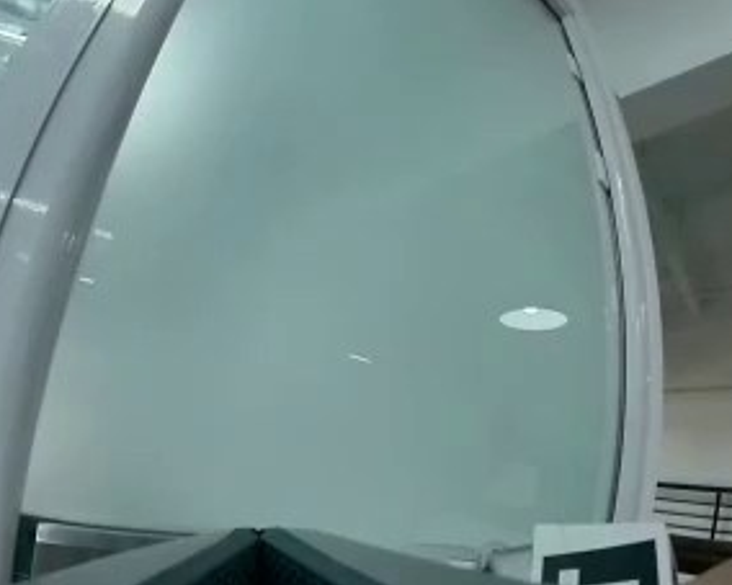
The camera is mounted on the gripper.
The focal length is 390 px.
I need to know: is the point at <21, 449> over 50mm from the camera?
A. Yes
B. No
A. Yes
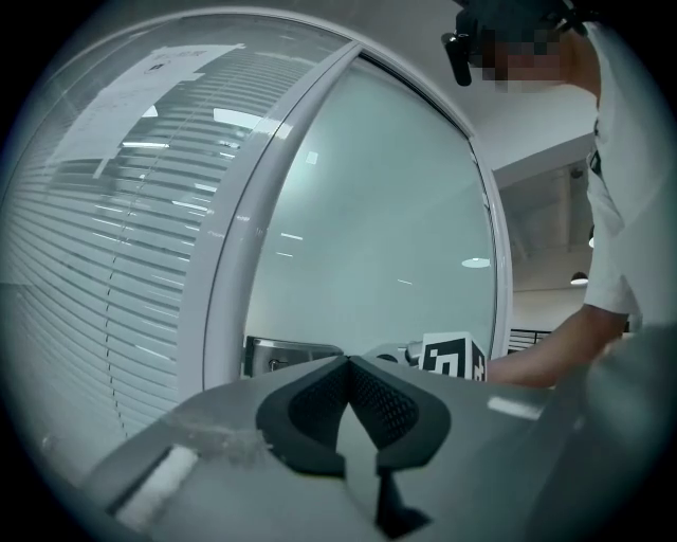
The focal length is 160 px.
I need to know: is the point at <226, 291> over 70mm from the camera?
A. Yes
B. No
A. Yes
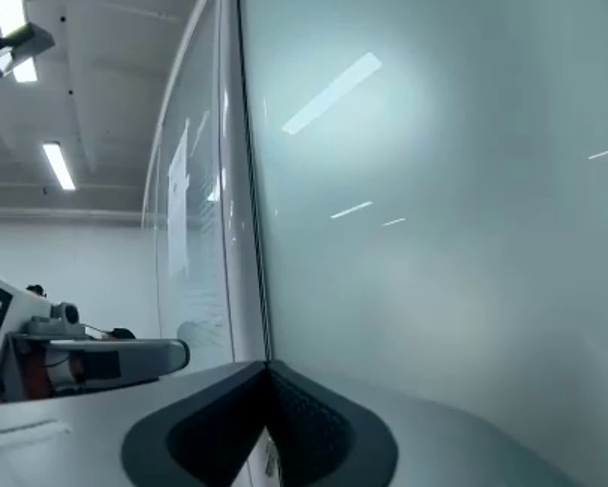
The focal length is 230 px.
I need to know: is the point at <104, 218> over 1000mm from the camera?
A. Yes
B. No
A. Yes
